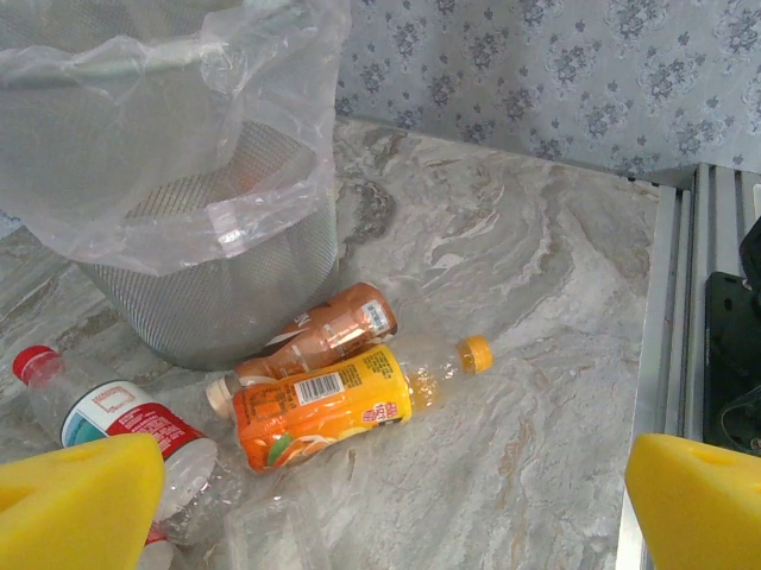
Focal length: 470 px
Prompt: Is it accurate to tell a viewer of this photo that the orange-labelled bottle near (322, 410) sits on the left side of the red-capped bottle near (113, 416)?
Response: no

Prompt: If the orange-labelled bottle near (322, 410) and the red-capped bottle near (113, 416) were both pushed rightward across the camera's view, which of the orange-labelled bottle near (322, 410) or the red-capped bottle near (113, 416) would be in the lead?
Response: the orange-labelled bottle

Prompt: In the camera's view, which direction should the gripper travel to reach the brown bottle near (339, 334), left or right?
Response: left

